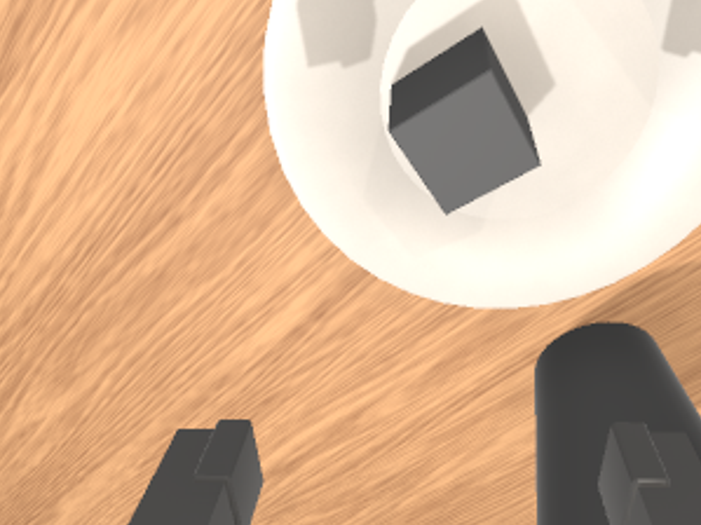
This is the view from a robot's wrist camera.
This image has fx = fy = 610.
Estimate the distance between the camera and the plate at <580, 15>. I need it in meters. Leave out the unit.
0.191
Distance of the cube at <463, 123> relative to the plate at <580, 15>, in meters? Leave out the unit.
0.052
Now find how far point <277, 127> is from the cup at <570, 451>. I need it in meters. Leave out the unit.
0.157
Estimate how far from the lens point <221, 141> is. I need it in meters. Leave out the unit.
0.233
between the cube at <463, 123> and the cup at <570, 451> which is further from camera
cup
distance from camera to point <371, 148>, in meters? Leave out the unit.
0.221
